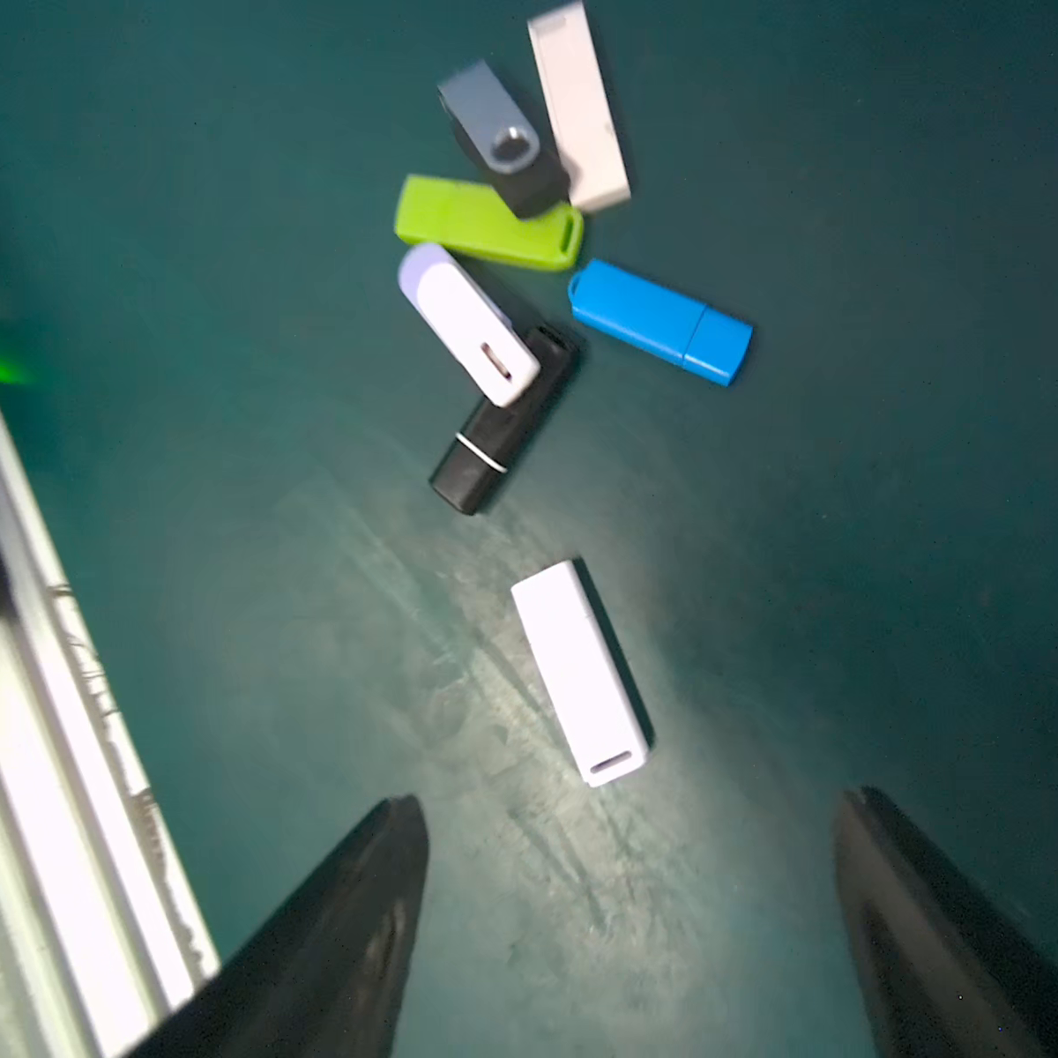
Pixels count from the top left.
1. Is there a lone white drive in this image?
yes
